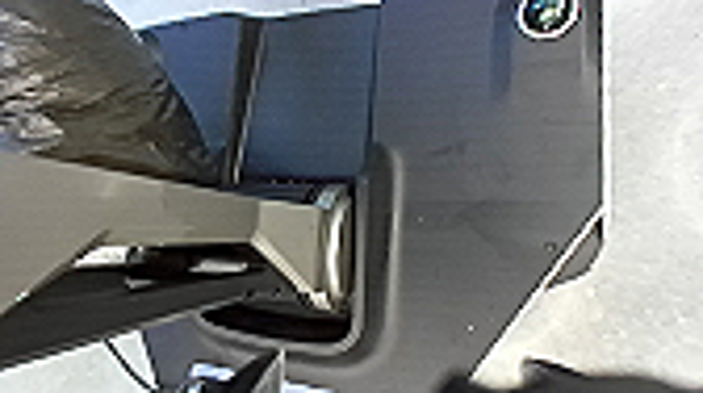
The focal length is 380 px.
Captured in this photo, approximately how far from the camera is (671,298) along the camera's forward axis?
0.557 meters

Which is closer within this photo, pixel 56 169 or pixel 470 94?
pixel 56 169

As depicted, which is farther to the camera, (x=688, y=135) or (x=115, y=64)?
(x=688, y=135)

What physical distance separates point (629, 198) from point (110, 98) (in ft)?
2.238

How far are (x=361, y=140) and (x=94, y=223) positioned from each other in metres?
0.301

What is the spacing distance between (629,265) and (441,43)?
463 mm

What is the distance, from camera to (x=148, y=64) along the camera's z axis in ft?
0.946

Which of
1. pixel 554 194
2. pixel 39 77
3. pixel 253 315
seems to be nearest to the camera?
pixel 39 77

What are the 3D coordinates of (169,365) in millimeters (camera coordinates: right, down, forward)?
(-238, 223, 496)

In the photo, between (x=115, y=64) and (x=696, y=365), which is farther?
(x=696, y=365)

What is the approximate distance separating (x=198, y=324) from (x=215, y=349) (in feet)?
0.128

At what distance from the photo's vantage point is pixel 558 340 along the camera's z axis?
61.3cm

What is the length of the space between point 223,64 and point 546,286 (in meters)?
0.451

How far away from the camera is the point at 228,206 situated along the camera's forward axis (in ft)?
0.788

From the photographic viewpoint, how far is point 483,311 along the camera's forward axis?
369 millimetres

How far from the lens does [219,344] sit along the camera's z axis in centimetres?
46.6

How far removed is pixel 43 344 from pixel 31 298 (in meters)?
0.019

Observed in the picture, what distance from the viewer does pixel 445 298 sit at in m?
0.398

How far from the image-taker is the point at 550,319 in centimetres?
61.6

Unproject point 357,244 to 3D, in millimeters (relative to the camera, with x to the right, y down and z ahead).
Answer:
(7, 46, 358)

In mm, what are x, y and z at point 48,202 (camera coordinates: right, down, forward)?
(-119, 3, 148)

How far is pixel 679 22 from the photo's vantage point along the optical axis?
1.791ft

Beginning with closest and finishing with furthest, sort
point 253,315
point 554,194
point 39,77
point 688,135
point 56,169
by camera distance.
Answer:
point 56,169
point 39,77
point 554,194
point 253,315
point 688,135
